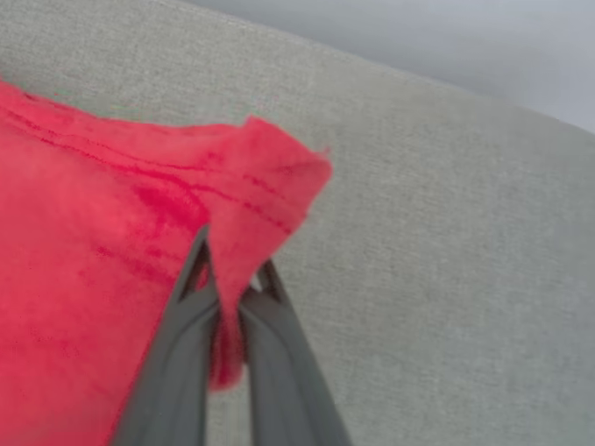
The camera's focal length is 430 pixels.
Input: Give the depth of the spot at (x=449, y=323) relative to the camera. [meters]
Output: Approx. 0.272 m.
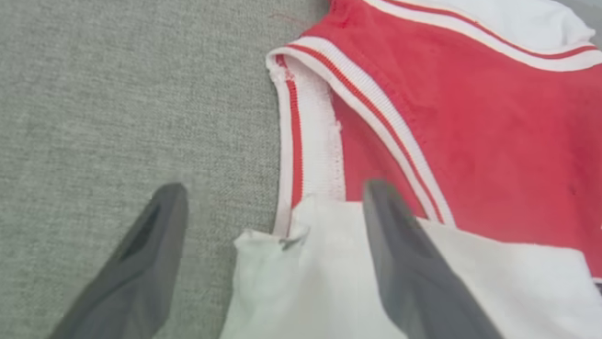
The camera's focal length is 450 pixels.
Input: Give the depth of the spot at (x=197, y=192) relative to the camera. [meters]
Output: Approx. 0.147 m.
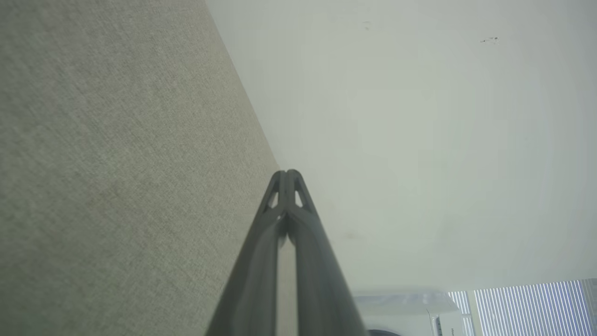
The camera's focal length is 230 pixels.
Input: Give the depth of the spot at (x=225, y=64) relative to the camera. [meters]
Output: Approx. 0.350 m.
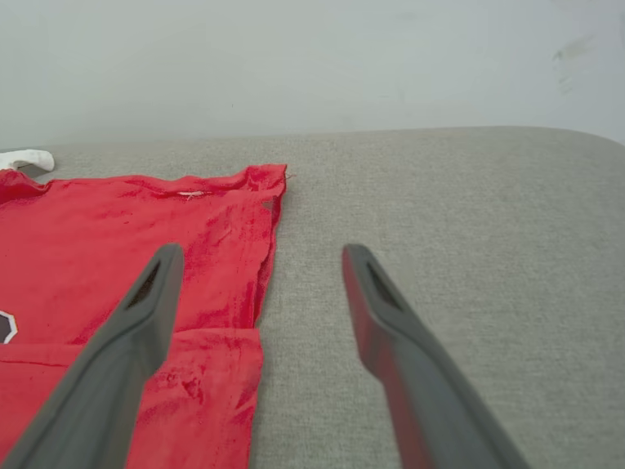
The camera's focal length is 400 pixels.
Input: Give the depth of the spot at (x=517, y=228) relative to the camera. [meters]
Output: Approx. 0.285 m.
